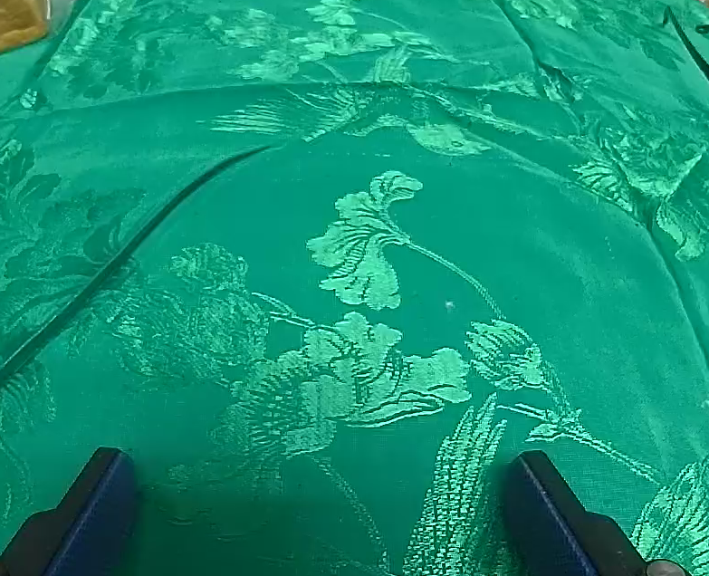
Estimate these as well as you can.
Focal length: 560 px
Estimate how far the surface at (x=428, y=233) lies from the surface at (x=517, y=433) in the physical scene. About 7 centimetres.
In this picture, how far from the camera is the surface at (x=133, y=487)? About 11 centimetres.
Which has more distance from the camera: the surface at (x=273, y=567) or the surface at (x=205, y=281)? The surface at (x=205, y=281).
